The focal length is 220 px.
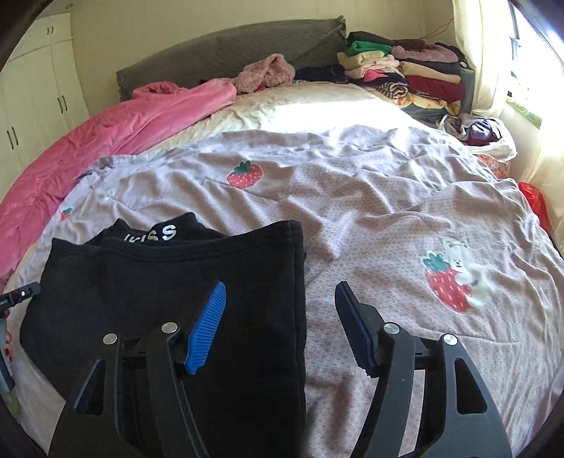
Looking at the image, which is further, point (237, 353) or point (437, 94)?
point (437, 94)

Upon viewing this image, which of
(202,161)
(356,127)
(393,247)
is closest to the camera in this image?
(393,247)

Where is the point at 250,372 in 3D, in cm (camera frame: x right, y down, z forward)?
(-2.0, 9.4, 12.0)

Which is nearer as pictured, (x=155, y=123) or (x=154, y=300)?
(x=154, y=300)

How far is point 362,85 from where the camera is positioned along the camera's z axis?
3.701 ft

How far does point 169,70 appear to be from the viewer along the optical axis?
1.321 meters

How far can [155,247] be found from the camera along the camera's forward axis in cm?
20.1

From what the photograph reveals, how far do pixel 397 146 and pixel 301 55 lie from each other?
5.125ft

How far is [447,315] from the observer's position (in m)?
0.130

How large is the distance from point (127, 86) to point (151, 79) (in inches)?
11.15

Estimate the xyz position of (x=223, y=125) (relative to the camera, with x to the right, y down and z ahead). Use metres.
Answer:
(-0.188, -0.347, 0.636)

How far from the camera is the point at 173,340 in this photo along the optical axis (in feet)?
0.218

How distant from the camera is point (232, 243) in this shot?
19.3 centimetres

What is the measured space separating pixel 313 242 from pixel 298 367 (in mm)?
115

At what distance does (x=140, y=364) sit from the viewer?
56 mm

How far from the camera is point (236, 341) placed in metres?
0.137

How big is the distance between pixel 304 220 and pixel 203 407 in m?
0.195

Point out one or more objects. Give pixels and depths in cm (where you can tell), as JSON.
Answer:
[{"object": "grey headboard", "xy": [229, 53], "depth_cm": 129.4}, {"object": "red bag", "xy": [532, 197]}]
